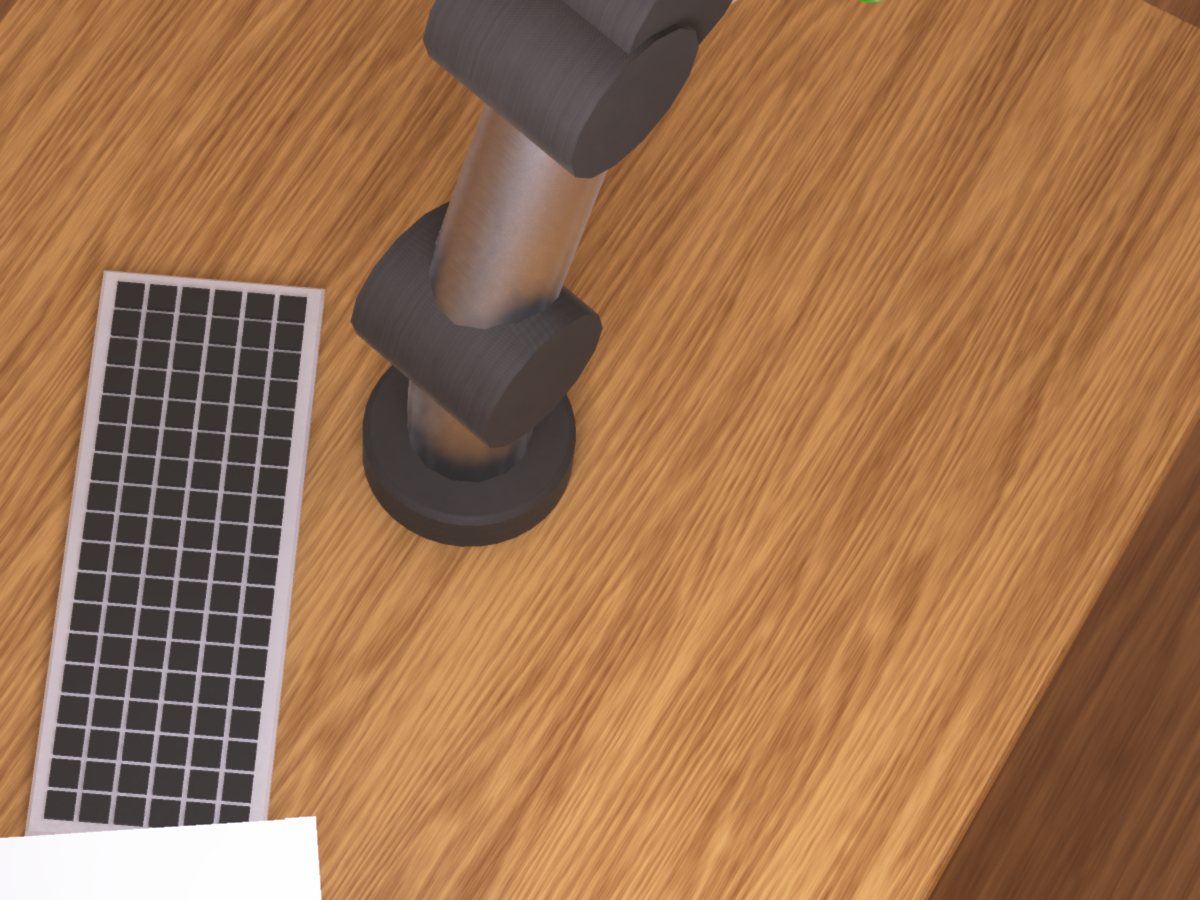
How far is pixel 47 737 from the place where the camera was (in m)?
2.192

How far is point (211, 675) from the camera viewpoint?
2216 mm

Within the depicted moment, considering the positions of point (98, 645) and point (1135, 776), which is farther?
point (1135, 776)

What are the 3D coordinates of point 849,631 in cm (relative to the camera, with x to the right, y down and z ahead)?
(14.2, 10.3, 226.8)

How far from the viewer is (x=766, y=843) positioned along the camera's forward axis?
2204mm

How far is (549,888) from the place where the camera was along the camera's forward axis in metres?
2.184

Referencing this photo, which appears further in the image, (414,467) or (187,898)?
(414,467)

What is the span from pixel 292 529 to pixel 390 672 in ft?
0.330

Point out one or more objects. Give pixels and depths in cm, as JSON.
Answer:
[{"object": "keyboard", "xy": [178, 557], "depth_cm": 224.8}]

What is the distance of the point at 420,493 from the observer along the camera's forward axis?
7.393 ft

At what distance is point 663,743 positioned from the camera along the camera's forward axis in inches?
87.74

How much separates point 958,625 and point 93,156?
1.933ft

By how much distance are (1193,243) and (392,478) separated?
51.8cm

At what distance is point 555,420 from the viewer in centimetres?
228.1

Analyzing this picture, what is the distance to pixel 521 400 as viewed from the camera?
214.8 centimetres

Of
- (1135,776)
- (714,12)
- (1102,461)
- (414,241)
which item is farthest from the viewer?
(1135,776)

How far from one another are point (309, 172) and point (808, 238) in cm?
30.2

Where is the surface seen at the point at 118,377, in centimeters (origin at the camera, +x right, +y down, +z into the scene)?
(-27.8, -4.2, 229.6)
